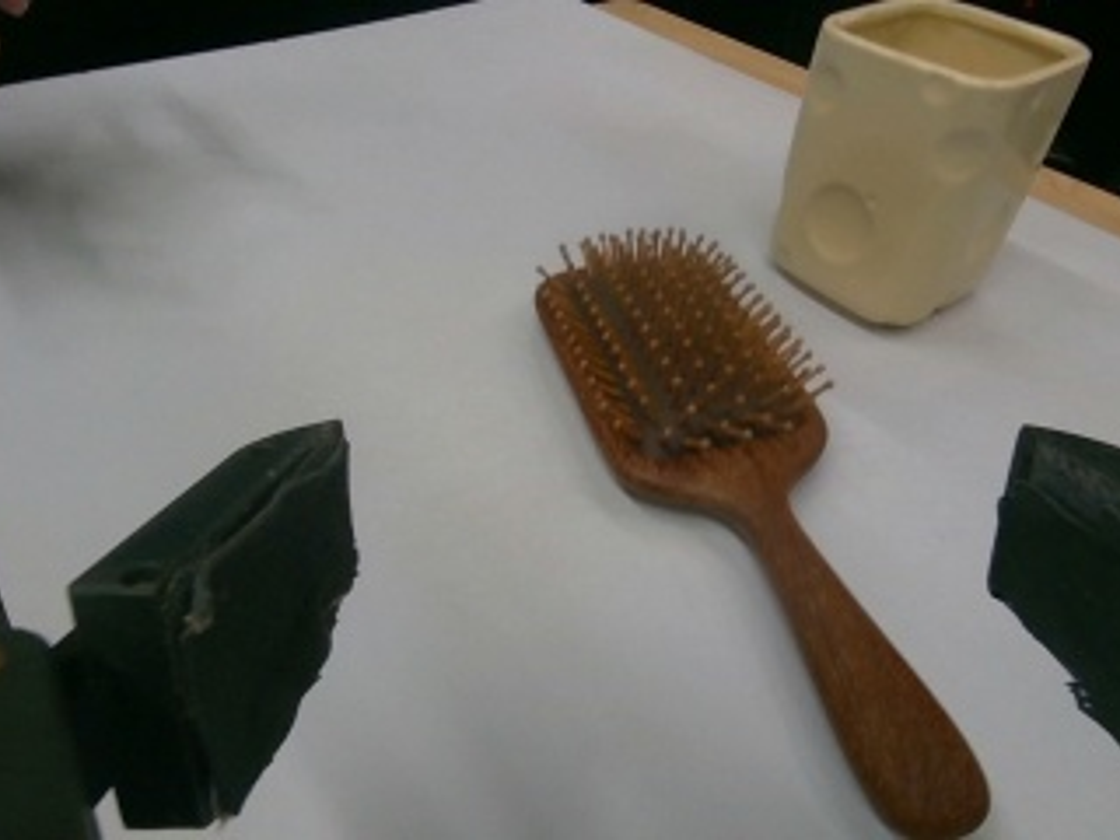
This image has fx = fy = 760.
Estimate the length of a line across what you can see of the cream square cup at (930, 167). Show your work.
True size ≈ 9.7 cm
Edge pixels: (797, 122), (1022, 198)
Size in pixels = √((1022 − 797)² + (198 − 122)²) = 237 px
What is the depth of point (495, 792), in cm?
18.9
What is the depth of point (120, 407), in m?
0.276
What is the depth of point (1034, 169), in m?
0.307
